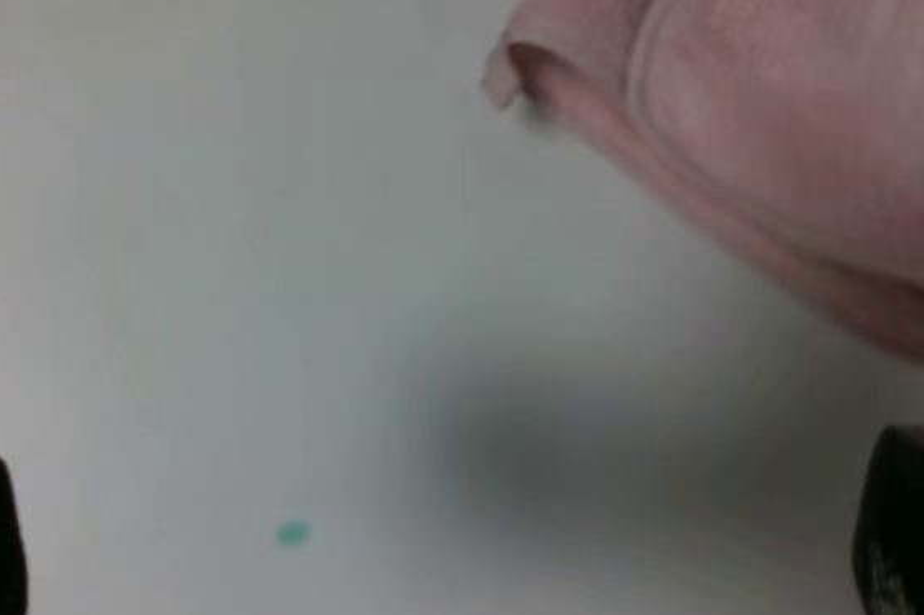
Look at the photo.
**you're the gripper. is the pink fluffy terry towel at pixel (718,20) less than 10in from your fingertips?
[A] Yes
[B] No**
[A]

